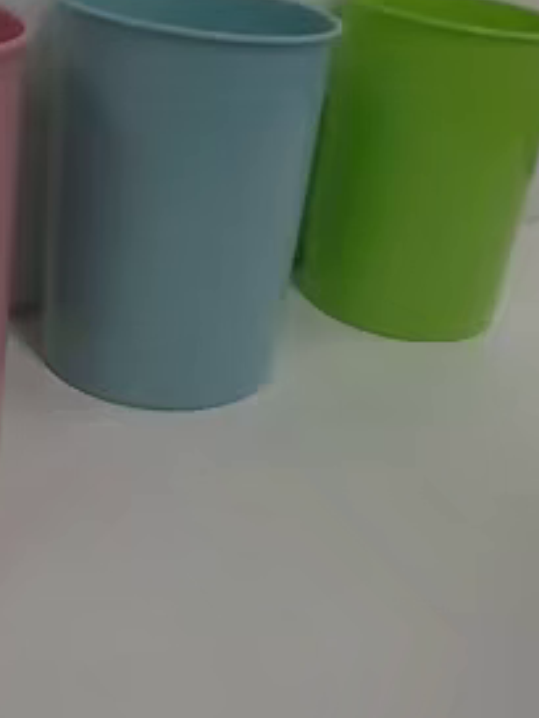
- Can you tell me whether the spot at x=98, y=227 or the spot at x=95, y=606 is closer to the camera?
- The spot at x=95, y=606.
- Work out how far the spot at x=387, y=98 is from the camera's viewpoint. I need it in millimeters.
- Maybe 666 millimeters.
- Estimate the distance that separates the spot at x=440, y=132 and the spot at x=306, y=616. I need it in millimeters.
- Somewhere around 341 millimeters.
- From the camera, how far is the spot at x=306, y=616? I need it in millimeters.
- About 462 millimeters.
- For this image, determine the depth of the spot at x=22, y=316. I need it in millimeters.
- Its depth is about 682 millimeters.
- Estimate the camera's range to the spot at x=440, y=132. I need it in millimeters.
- Maybe 662 millimeters.
